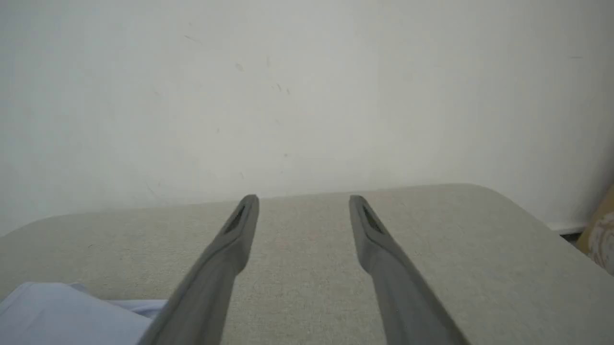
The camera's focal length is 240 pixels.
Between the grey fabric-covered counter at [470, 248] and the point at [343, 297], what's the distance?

roughly 0.189 m

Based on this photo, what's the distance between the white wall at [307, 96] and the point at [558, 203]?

roughly 0.862 m

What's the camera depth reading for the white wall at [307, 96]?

roughly 0.535 m

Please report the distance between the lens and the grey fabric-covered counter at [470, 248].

roughly 0.312 m

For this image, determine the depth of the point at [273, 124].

roughly 0.570 m

